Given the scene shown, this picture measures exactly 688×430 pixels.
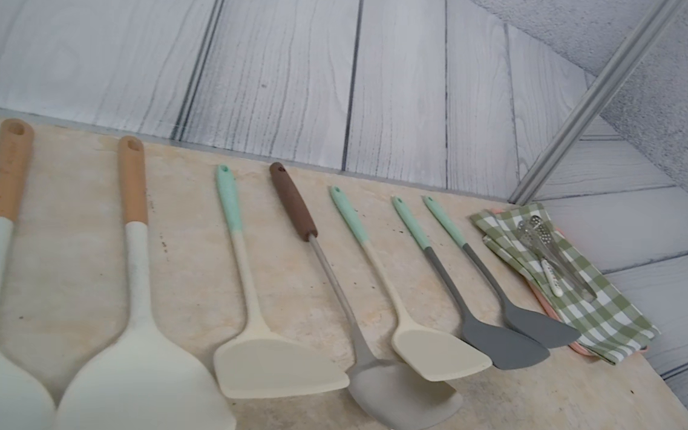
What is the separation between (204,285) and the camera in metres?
0.37

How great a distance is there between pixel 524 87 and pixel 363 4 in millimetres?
330

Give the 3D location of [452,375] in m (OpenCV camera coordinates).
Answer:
(0.100, 0.138, 0.345)

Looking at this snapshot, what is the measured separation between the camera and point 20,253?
0.33 m

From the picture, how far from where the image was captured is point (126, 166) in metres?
0.43

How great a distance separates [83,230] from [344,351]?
0.786ft

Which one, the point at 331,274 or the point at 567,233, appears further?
the point at 567,233

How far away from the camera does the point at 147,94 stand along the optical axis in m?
0.47

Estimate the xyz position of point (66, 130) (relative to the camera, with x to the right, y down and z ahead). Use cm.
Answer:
(-26.6, -7.1, 44.6)

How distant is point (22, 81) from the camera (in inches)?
16.52

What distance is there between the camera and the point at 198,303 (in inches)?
13.83

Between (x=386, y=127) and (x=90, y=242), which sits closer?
(x=90, y=242)

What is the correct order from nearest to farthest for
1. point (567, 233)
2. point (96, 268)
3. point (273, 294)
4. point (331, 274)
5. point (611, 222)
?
point (96, 268)
point (273, 294)
point (331, 274)
point (611, 222)
point (567, 233)

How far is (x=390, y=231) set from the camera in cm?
55.9

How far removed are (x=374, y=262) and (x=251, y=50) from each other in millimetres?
261

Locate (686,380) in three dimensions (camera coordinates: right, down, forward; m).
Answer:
(0.569, 0.252, 0.585)

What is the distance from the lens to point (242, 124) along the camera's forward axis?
21.11 inches

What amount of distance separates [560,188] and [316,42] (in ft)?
1.88

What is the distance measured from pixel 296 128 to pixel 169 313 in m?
0.31

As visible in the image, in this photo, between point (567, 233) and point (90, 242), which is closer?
point (90, 242)

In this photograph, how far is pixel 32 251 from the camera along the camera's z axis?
0.33 metres

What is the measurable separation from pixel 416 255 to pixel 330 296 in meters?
0.17

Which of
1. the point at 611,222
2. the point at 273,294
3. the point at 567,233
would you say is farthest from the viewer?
the point at 567,233
